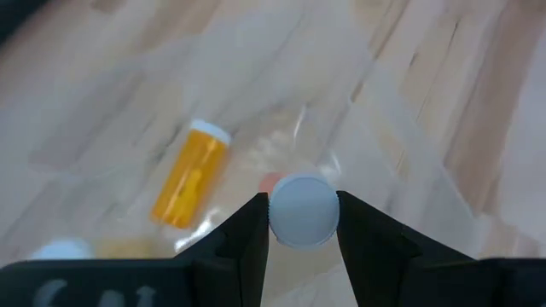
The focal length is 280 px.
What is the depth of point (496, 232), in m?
0.19
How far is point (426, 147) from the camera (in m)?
0.20
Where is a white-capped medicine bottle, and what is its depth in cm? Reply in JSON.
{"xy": [304, 211], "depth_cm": 9.6}
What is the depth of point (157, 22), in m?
0.22
